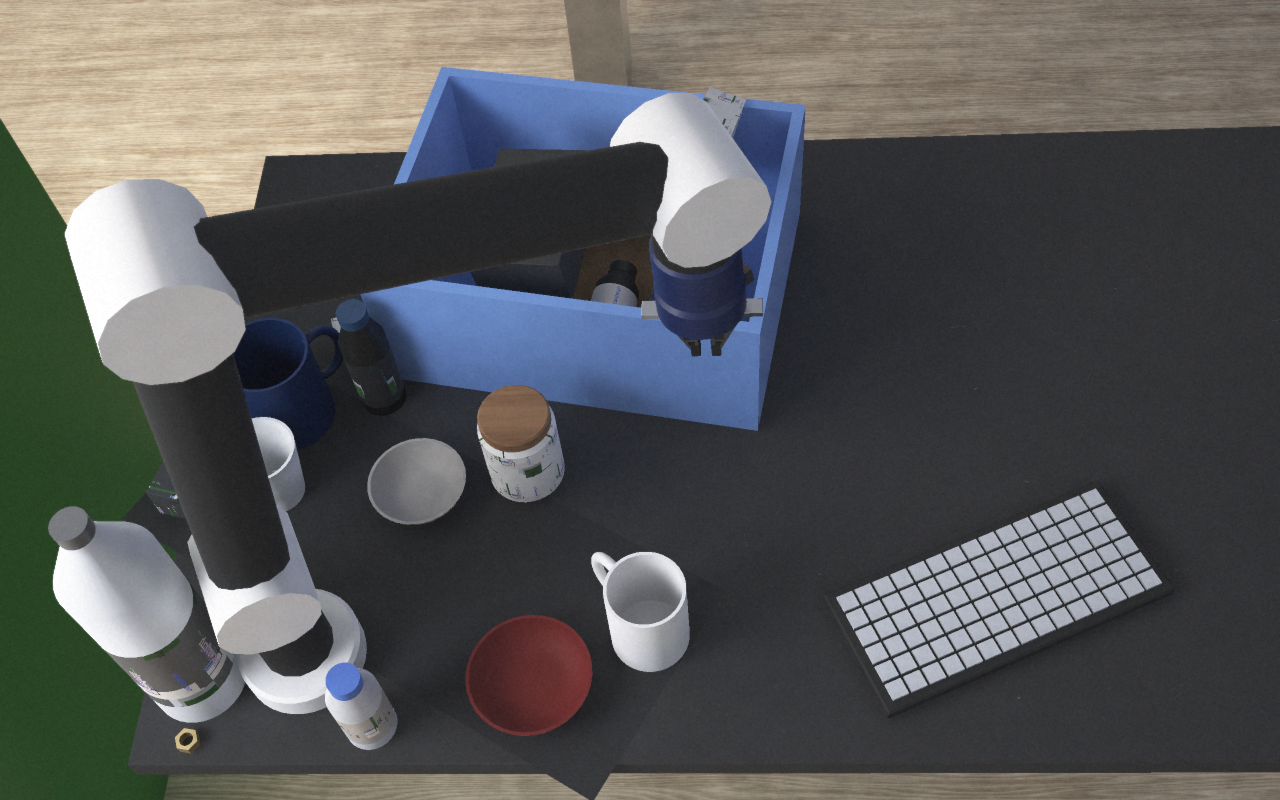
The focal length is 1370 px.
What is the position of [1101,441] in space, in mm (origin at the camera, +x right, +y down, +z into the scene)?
(467, 42, 1390)

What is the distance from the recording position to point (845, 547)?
4.404ft

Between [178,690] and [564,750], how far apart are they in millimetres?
348

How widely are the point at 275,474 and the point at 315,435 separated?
0.12m

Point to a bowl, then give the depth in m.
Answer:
(416, 481), 1.408 m

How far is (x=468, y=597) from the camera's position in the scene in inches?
52.64

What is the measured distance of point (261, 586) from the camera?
1.11 meters

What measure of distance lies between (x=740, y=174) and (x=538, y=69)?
2041 millimetres

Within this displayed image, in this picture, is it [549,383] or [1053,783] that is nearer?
[549,383]

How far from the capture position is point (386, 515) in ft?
4.46

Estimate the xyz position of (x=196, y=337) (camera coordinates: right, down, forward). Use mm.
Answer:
(-274, -39, 849)

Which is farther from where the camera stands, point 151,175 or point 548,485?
point 151,175

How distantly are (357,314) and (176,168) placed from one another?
1.67 m

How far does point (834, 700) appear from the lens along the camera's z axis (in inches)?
49.53

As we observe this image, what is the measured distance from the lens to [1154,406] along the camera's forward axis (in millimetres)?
1409

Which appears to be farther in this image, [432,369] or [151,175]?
[151,175]

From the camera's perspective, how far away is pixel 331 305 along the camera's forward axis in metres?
1.55

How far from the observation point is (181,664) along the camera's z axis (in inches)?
46.90

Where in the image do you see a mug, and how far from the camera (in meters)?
(274, 363), 1.457 meters
